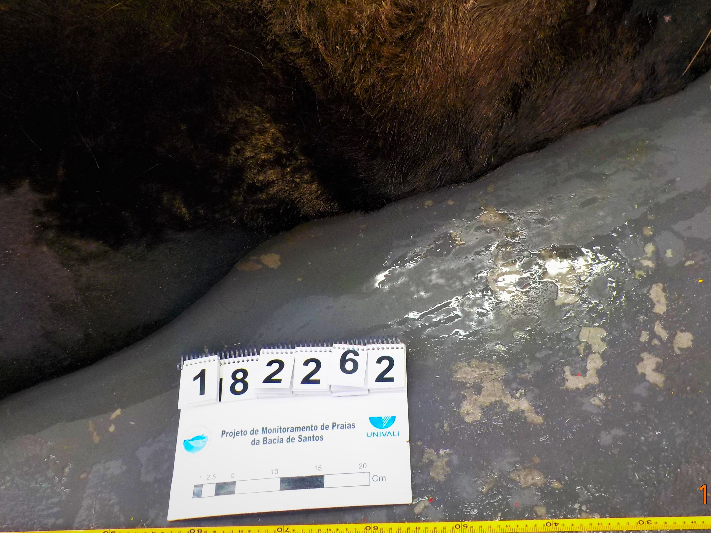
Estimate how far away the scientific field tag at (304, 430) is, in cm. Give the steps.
Edges: (176, 436), (408, 419)
Actual size ≈ 27.7 cm
Size in the image = √((408 − 176)² + (436 − 419)²) = 233 px
Focal length ≈ 840 px
Depth = focal length × actual size ÷ size in the image = 840 × 27.7 ÷ 233 = 99.9 cm
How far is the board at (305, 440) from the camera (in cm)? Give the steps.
Edges: (176, 437), (409, 420)
Actual size ≈ 27.8 cm
Size in the image = √((409 − 176)² + (437 − 420)²) = 234 px
Depth = focal length × actual size ÷ size in the image = 840 × 27.8 ÷ 234 = 99.8 cm
